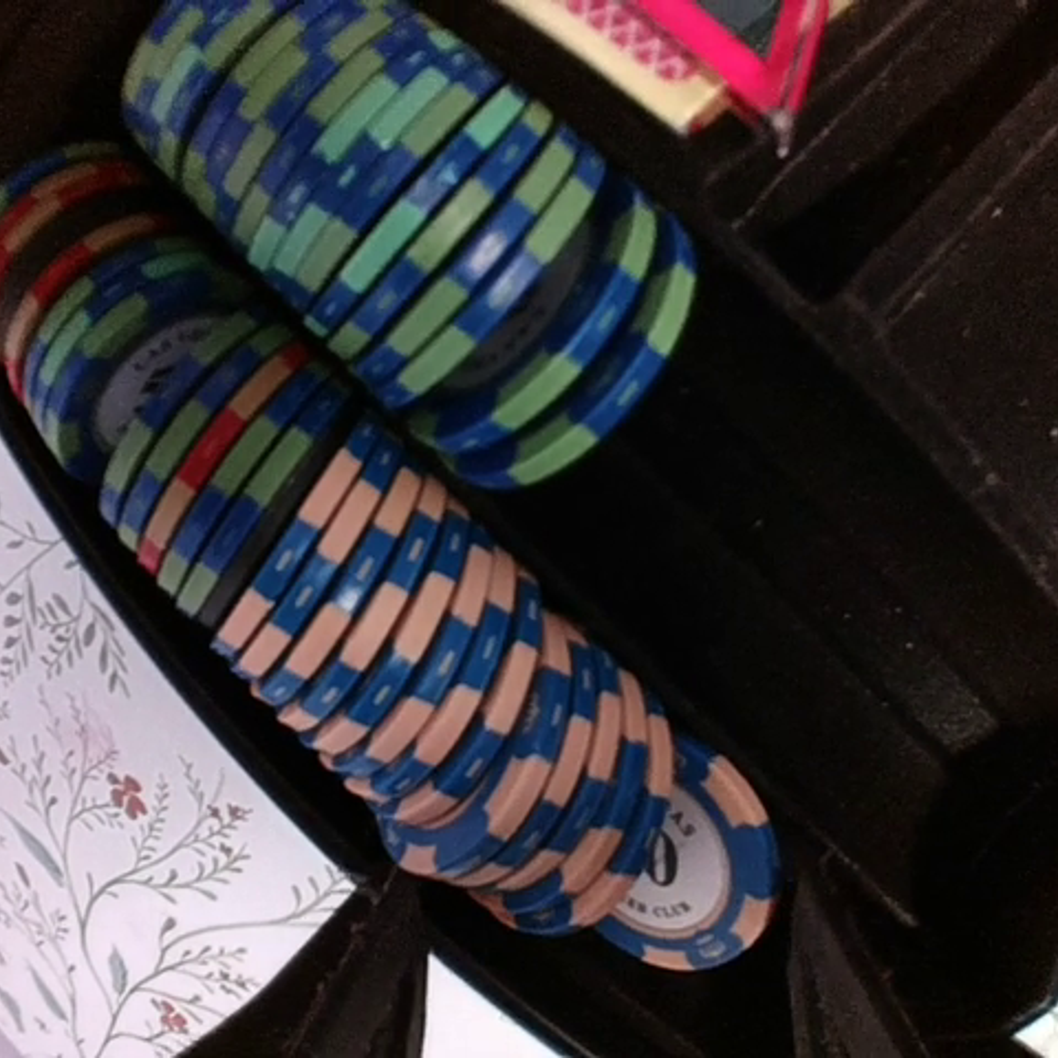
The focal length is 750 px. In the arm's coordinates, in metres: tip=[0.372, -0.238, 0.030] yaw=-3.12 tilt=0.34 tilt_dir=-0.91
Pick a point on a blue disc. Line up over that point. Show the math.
Blue disc: at (693, 915)
Spot straight below the gripper: (609, 899)
Error right in the picture ≈ 0.012 m
Error up in the picture ≈ -0.001 m
Picture right, in the arm's axes = (cos(yaw), sin(yaw)) = (cos(-3.12), sin(-3.12)) = (-1.000, -0.022)
Picture up, in the arm's axes = (-sin(yaw), cos(yaw)) = (0.022, -1.000)
Move = error right * picture right + error up * picture up = 0.012 * (-1.000, -0.022) + (-0.001) * (0.022, -1.000) = (-0.012, 0.001) m
Goal = tip + move = (0.372, -0.238) + (-0.012, 0.001) = (0.360, -0.237) m
Distance to move = sqrt((-0.012)^2 + 0.001^2) = 0.012 m
Lined up already (within 0.02 m)? 0.012 < 0.02, so yes
